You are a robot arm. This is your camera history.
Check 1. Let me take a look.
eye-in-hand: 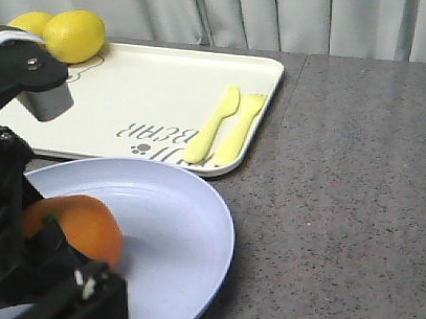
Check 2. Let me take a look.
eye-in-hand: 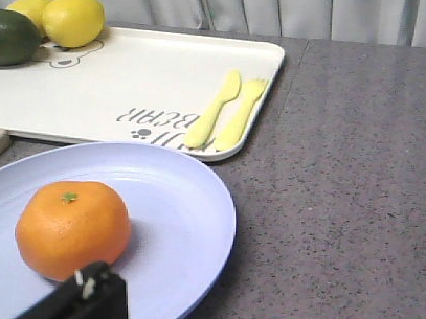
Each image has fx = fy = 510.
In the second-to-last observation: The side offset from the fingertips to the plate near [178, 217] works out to 9 cm to the left.
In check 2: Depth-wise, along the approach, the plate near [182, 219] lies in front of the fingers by 27 cm.
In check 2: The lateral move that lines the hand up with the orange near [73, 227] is 14 cm to the left.
